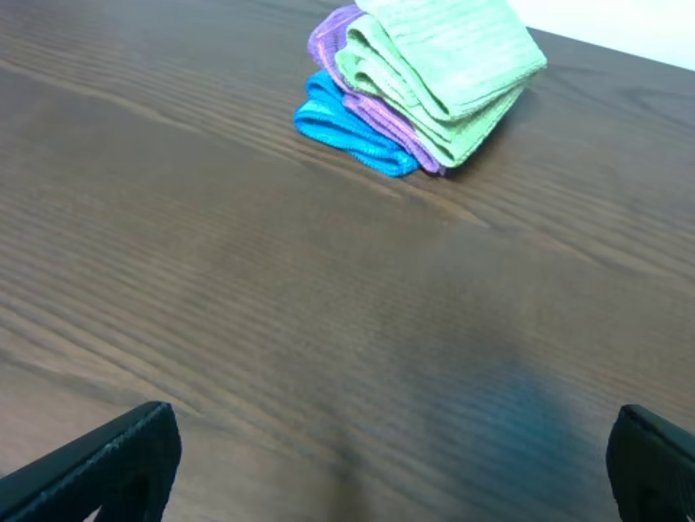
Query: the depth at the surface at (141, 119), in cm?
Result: 36.2
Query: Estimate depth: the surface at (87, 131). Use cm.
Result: 35.1
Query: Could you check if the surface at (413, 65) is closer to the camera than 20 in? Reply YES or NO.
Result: YES
